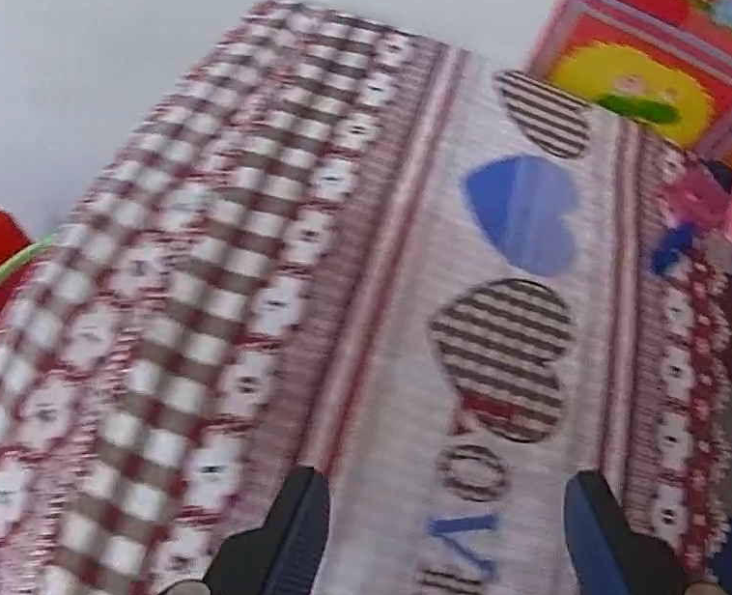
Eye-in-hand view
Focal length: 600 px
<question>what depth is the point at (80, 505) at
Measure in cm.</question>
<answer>20.4 cm</answer>
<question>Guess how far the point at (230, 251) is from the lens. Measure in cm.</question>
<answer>27.3 cm</answer>
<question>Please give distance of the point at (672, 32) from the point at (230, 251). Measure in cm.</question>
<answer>29.2 cm</answer>
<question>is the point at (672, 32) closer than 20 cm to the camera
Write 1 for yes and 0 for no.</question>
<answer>0</answer>
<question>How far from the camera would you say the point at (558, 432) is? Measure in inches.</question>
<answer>10.0 in</answer>
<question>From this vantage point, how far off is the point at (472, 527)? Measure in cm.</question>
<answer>22.6 cm</answer>
